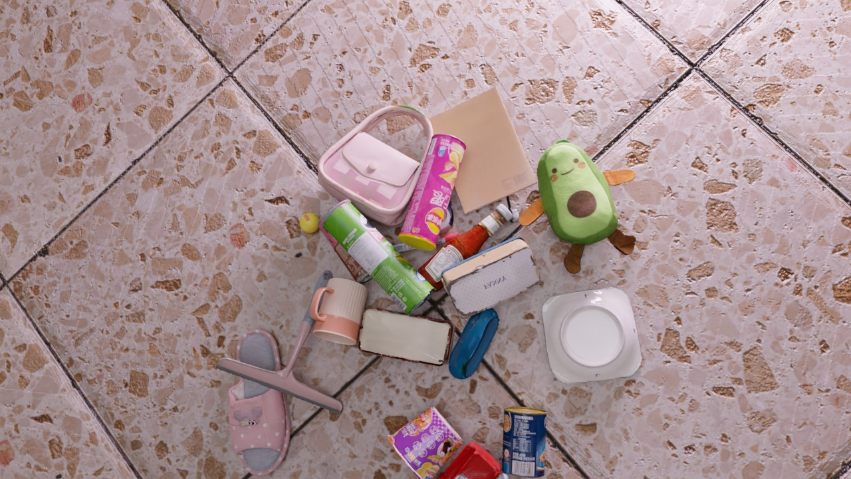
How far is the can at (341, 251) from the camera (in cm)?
118.1
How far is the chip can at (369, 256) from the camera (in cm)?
111.2
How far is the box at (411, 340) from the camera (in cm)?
112.9
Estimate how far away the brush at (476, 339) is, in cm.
110.8
